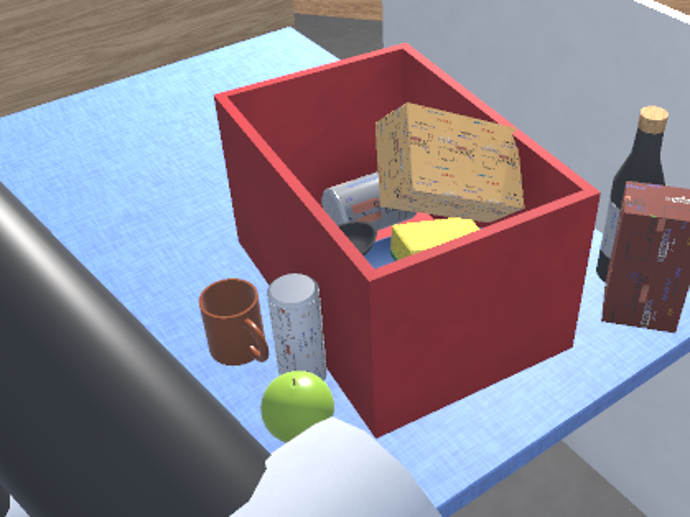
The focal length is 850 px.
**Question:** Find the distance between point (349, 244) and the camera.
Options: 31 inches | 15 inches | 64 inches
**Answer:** 31 inches

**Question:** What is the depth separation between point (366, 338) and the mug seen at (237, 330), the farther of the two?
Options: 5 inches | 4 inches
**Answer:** 5 inches

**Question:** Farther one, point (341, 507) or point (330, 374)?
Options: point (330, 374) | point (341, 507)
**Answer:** point (330, 374)

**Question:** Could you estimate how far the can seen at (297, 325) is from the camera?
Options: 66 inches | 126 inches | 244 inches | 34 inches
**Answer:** 34 inches

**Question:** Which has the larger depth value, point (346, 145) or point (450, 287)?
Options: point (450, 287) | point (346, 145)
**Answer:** point (346, 145)

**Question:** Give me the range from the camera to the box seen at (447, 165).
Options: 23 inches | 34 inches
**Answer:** 34 inches

